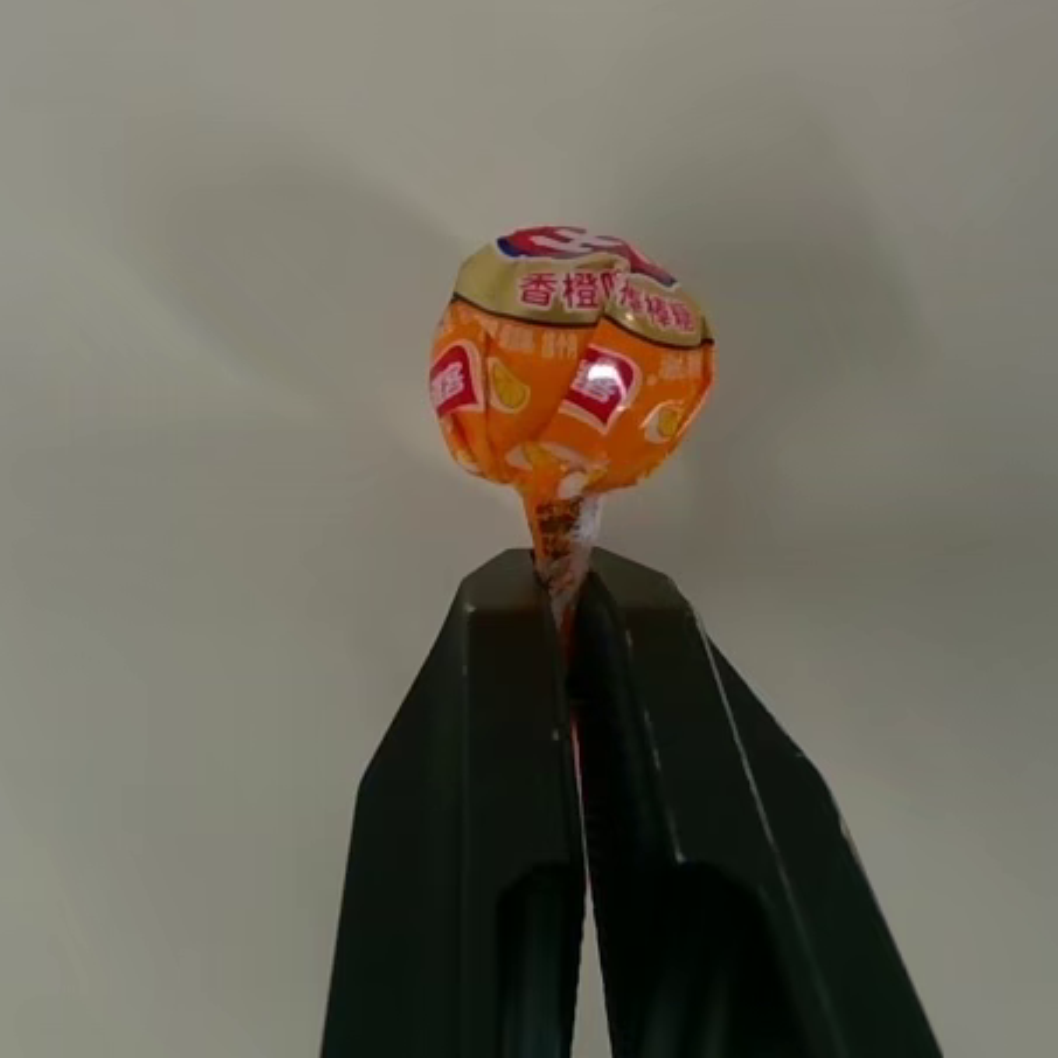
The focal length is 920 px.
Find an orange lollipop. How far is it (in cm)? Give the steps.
Pixel: (568, 391)
Opposite edges: (437, 330), (653, 469)
Size in the image = sqrt((653 - 437)^2 + (469 - 330)^2) = 257 px
Actual size: about 2.5 cm
Distance = focal length * actual size / size in the image = 920 * 2.5 / 257 = 8.9 cm
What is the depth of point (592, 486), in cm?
8.7
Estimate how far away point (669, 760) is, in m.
0.064
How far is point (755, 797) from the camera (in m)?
0.062
